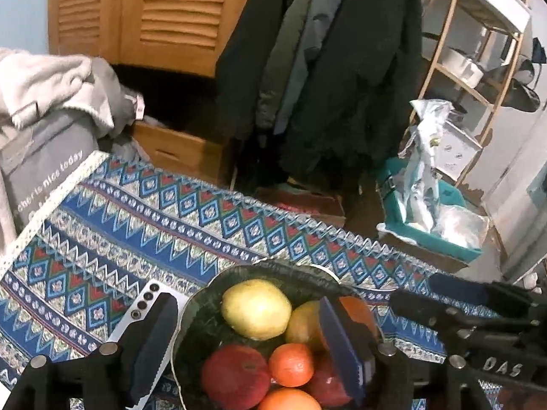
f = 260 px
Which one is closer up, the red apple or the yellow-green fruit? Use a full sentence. Of the red apple and the yellow-green fruit, the lower depth value goes to the red apple.
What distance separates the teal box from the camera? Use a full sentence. In this image, the depth of the teal box is roughly 0.566 m.
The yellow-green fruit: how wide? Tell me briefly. For the yellow-green fruit, the width is 0.075 m.
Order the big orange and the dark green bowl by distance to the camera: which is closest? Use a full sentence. Out of the big orange and the dark green bowl, closest to the camera is the big orange.
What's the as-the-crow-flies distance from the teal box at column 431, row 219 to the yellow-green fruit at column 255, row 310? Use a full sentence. The distance from the teal box to the yellow-green fruit is 0.577 m.
